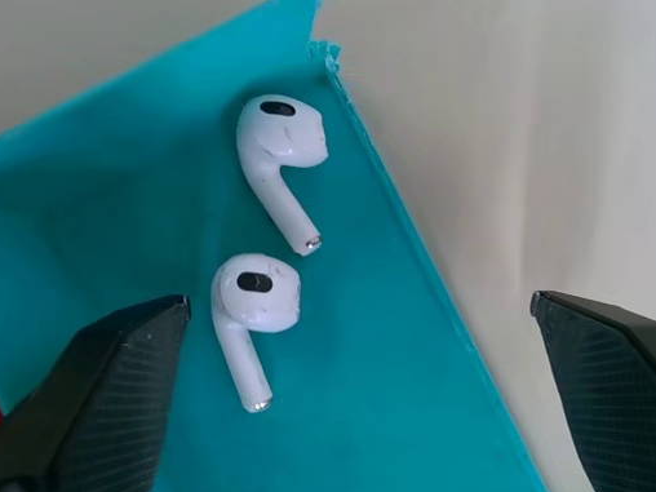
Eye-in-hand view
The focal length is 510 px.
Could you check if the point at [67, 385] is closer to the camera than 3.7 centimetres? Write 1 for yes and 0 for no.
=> 0
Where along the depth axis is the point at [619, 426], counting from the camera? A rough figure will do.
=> It's about 0.07 metres away.
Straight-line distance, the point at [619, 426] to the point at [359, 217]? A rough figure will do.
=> Looks like 0.08 metres.
